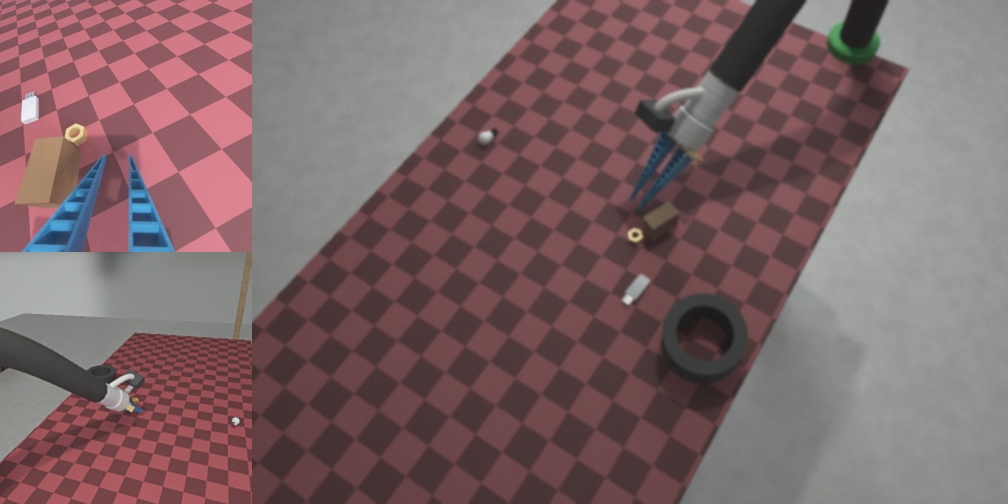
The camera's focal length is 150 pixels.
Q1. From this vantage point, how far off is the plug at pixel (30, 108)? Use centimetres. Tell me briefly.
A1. That's 19.0 centimeters.

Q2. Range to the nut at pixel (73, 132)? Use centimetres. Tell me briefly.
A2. Looks like 16.4 centimeters.

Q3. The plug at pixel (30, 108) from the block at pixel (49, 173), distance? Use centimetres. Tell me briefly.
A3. I'd say 11.7 centimeters.

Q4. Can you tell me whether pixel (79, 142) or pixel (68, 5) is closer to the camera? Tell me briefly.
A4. Pixel (79, 142) is nearer the lens.

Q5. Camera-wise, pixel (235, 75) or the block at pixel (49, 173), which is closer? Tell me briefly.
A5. The block at pixel (49, 173), I think.

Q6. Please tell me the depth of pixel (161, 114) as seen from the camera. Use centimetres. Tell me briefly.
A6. Maybe 16.2 centimeters.

